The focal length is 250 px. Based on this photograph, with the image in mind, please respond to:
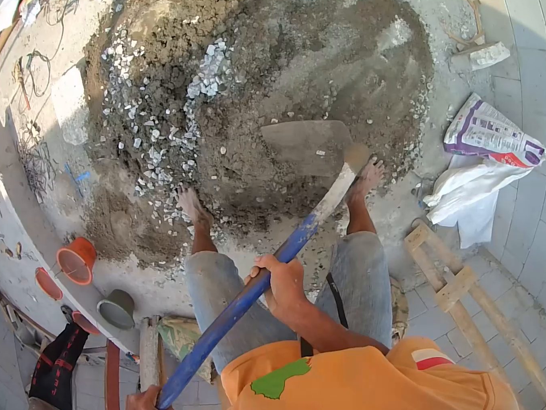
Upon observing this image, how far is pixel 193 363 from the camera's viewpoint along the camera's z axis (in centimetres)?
33.8

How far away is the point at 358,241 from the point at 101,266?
1382 millimetres

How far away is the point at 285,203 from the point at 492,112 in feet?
3.239

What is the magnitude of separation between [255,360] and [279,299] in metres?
0.185

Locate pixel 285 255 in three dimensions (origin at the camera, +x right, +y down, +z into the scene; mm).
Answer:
(22, 87, 422)

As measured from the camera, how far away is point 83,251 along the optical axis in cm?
99.9

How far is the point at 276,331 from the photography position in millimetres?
507

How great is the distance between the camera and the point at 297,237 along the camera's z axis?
0.434 metres

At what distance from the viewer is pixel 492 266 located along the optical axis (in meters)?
1.160

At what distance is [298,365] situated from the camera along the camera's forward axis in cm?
27.2

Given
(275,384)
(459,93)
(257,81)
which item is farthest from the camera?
(459,93)

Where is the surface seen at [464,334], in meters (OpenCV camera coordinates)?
(0.806, 0.571, 0.714)

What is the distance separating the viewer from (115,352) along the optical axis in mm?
1219

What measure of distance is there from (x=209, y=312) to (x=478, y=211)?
146.9 cm

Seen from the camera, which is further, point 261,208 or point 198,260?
point 261,208

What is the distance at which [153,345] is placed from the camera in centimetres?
119.4

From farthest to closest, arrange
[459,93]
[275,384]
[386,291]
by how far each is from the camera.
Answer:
[459,93] → [386,291] → [275,384]

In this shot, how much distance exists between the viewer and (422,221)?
1103 millimetres

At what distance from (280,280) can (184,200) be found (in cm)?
69.9

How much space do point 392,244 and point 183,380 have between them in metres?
1.168

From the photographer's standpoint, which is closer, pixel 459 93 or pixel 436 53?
pixel 436 53

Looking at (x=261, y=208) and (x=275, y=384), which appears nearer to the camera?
(x=275, y=384)

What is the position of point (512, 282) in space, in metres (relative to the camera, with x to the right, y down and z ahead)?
(1.534, 0.524, 0.965)
